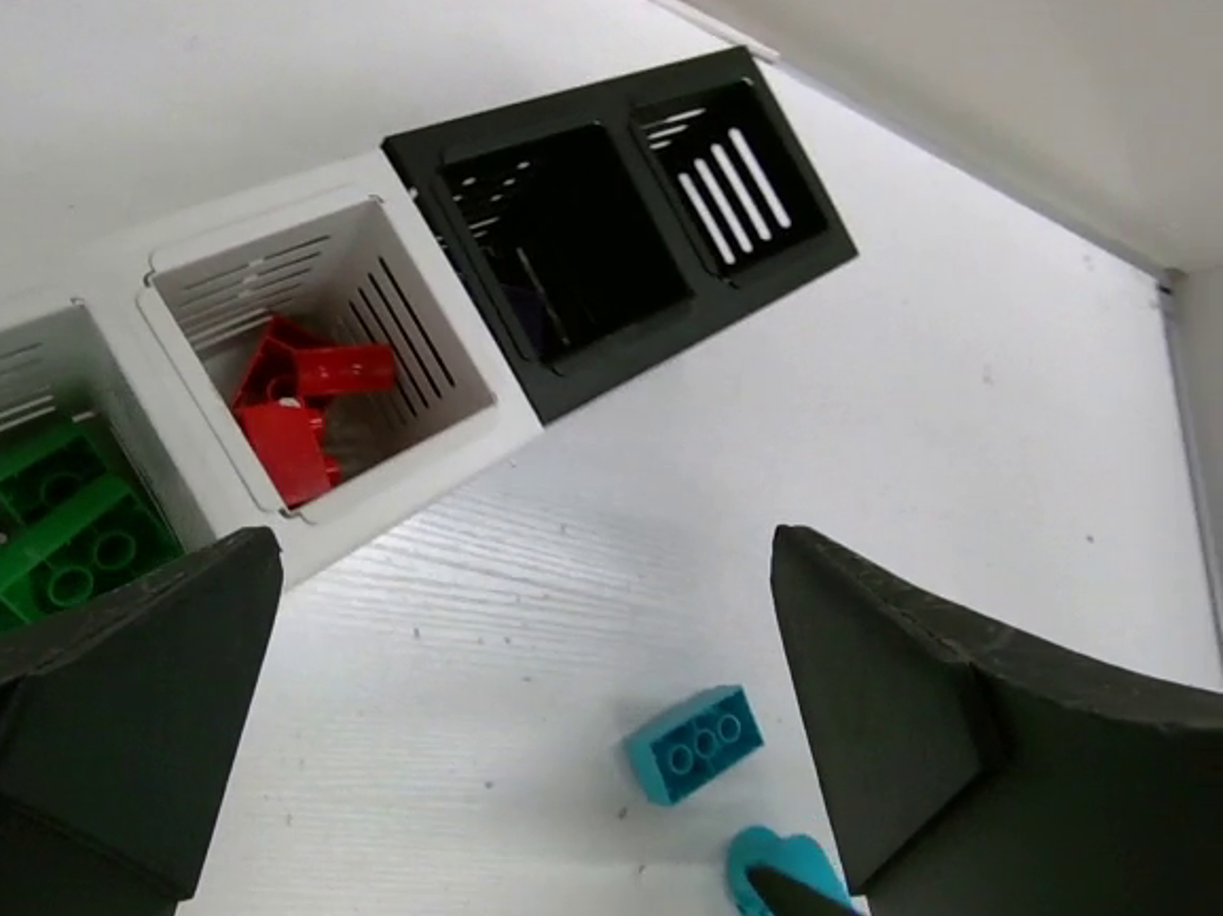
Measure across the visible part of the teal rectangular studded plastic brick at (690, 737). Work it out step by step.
Physical span ≈ 3.7 cm
Opposite edges: (672, 709), (716, 776)
Span in pixels = √((716 - 672)² + (776 - 709)²) = 80 px
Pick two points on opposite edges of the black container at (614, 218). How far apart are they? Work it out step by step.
Physical span ≈ 10.4 cm
Opposite edges: (563, 93), (697, 341)
Span in pixels = √((697 - 563)² + (341 - 93)²) = 282 px
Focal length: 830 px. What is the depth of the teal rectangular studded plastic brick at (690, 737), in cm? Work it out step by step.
Depth = focal length × physical span / span in pixels = 830 × 3.7 / 80 = 38.4 cm
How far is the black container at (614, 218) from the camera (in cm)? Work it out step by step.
Depth = focal length × physical span / span in pixels = 830 × 10.4 / 282 = 30.6 cm
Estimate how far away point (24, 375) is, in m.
0.23
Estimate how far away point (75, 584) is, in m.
0.26
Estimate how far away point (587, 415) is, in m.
0.43
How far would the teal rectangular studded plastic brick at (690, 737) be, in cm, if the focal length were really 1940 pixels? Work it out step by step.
Depth = focal length × physical span / span in pixels = 1940 × 3.7 / 80 = 89.7 cm
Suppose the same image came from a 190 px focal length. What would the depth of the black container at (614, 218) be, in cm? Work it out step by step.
Depth = focal length × physical span / span in pixels = 190 × 10.4 / 282 = 7.0 cm
